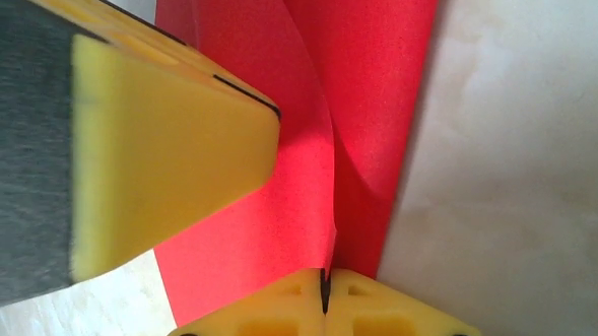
The left-right offset of the red paper sheet located at column 315, row 3 with respect to the end effector is 0.3 centimeters left.
In this image, the depth of the red paper sheet located at column 315, row 3 is roughly 8.7 centimeters.
